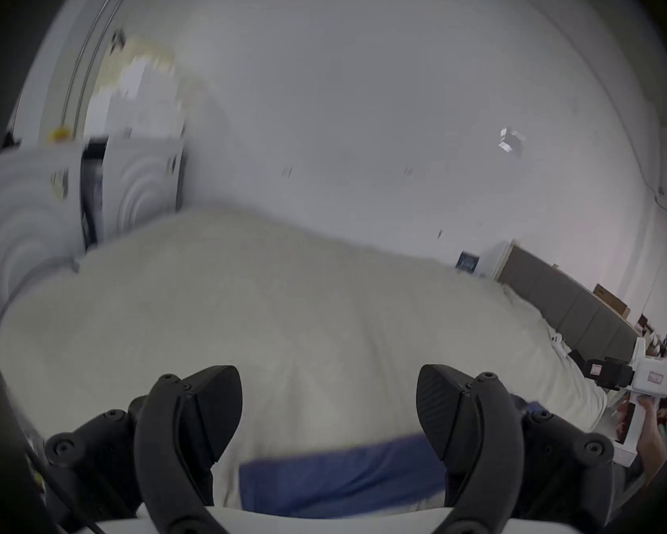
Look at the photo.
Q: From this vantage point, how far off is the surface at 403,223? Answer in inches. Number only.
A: 51
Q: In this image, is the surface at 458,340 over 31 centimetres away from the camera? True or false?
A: true
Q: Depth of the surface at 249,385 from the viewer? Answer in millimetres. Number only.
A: 330
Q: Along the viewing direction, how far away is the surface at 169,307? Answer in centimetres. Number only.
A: 40
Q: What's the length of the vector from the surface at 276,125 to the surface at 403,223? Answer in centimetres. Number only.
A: 91
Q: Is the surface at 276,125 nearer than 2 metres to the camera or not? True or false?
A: true
